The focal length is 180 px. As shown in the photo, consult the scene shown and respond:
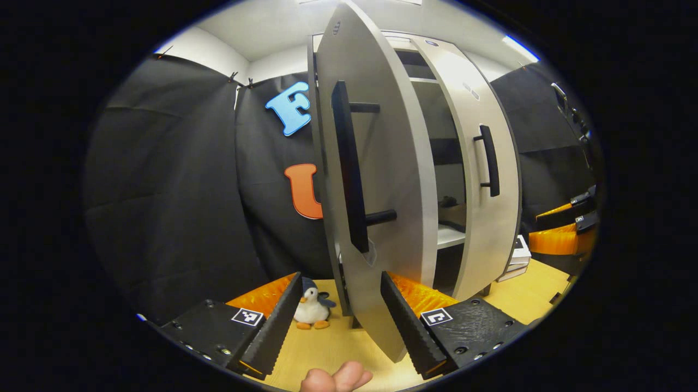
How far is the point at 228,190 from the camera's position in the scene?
624 mm

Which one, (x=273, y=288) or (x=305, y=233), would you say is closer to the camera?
(x=273, y=288)

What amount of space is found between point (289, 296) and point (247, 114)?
0.991 m

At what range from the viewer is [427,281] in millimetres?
113

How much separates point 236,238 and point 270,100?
819 millimetres

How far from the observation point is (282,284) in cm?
10.6

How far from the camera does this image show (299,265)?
81.1 cm

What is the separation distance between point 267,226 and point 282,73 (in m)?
1.016

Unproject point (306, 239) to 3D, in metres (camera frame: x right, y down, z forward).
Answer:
(-0.202, 0.223, 0.810)

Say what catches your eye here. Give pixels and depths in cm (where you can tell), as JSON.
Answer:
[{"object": "wooden floor", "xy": [328, 348]}, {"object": "small penguin plush", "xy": [311, 309], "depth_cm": 41.1}]

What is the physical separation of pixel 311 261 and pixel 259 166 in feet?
1.941

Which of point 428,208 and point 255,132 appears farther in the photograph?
point 255,132

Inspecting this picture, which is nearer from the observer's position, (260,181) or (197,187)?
(197,187)

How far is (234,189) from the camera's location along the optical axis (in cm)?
65.6

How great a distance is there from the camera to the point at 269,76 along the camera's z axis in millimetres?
721

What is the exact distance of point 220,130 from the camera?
56.9cm

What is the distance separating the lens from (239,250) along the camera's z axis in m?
0.621

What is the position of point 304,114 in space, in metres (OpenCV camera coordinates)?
(-0.226, -0.496, 0.785)
